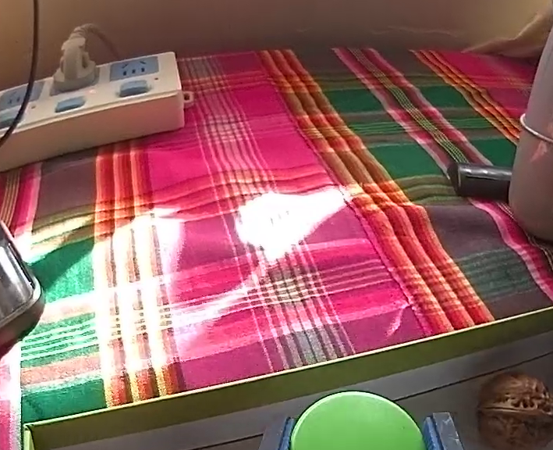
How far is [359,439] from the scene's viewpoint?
3.96 inches

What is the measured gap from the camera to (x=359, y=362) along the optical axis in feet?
0.437

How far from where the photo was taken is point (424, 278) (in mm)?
204

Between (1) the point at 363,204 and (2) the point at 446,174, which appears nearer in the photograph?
(1) the point at 363,204

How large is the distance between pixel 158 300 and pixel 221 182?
7.8 cm

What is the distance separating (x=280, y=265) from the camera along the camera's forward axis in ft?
0.674

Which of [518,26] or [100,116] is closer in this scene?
[100,116]

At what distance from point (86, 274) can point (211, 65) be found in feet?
0.741

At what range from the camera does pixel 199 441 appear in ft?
0.459

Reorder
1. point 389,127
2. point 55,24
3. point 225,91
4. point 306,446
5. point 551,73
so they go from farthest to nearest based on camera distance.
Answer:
point 55,24, point 225,91, point 389,127, point 551,73, point 306,446

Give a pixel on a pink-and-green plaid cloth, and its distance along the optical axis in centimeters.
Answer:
(234, 243), 21.3 centimeters

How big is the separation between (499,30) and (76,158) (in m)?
0.422

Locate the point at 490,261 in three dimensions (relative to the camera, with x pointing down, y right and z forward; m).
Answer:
(0.015, 0.101, 0.212)

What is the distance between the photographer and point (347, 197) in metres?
0.245

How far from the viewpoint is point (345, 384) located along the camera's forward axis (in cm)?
13.9

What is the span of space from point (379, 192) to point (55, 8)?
32.3cm

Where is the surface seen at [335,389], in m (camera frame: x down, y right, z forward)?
(0.050, 0.017, 0.140)

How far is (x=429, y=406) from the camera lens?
0.154 m

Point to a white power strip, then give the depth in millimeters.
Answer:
(23, 130), 259 millimeters
